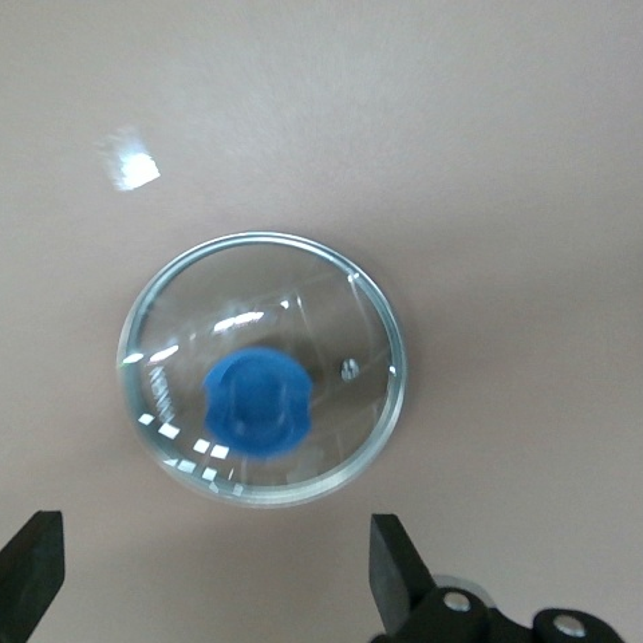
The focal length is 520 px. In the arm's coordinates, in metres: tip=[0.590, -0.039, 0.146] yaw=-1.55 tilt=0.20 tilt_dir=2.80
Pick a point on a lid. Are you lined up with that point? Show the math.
Lid: pixel (261, 358)
Going straight down, the gripper lands at: (247, 388)
Error right in the picture ≈ 0.008 m
Error up in the picture ≈ 0.015 m
Picture right, in the arm's axes = (cos(yaw), sin(yaw)) = (cos(-1.55), sin(-1.55)) = (0.021, -1.000)
Picture up, in the arm's axes = (-sin(yaw), cos(yaw)) = (1.000, 0.021)
Move = error right · picture right + error up · picture up = 0.008 · (0.021, -1.000) + 0.015 · (1.000, 0.021) = (0.015, -0.008) m
Target = tip + move = (0.590, -0.039) + (0.015, -0.008) = (0.605, -0.047) m
Length of the move = √(0.015² + (-0.008)²) = 0.017 m
Lined up (within 0.02 m)? 0.017 < 0.02, so yes
